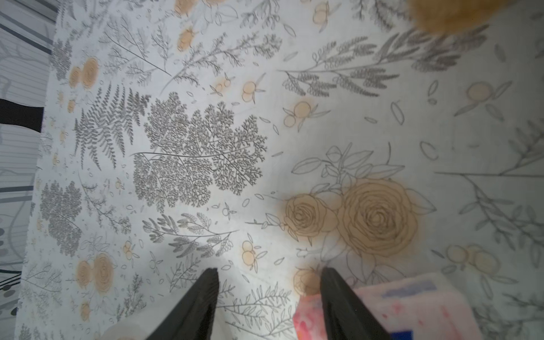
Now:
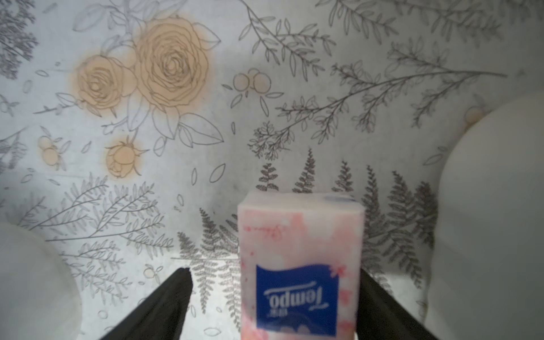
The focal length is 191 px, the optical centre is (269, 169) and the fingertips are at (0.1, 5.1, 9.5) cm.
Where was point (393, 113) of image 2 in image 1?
out of view
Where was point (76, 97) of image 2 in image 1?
[280, 220]
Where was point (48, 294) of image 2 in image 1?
out of view
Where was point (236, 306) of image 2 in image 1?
out of view
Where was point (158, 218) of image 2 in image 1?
out of view
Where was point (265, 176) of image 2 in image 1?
out of view
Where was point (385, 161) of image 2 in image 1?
out of view
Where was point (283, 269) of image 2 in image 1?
out of view
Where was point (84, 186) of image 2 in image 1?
[268, 291]
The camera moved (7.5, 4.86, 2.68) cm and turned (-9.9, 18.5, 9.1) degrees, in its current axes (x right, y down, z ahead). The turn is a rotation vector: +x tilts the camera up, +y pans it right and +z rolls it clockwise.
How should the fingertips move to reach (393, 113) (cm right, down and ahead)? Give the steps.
Match in image 1: out of view, so can't triangulate
Depth ≈ 9.2 cm
Right of the camera ≈ 6.0 cm
Down from the camera ≈ -2.5 cm
From the fingertips = (right, down, depth) - fingertips = (6.0, -2.5, 9.2) - (0.1, 5.1, 9.5) = (5.9, -7.6, -0.3) cm
Between the fingers? no
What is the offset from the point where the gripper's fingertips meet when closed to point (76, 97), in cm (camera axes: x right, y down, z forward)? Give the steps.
Match in image 1: (280, 220)
Lens distortion: small
Without the rotation = (280, 220) rotated by (9.9, -18.5, -9.1) degrees = (223, 189)
Disparity in x = 223 - 76 = 147 px
Pixels from centre = 223 - 269 = -46 px
Depth = (focal length · move right - pixels from centre · move ahead) / disparity = (191 · 7.5 - (-46) · 2.68) / 147 = (1432.5 - (-123.28)) / 147 = 1555.78 / 147 = 10.6 cm
Right of the camera ≈ -10.8 cm
Down from the camera ≈ -3.7 cm
From the fingertips = (right, down, depth) - fingertips = (-10.8, -3.7, 10.6) - (0.1, 5.1, 9.5) = (-10.9, -8.8, 1.1) cm
Between the fingers? no
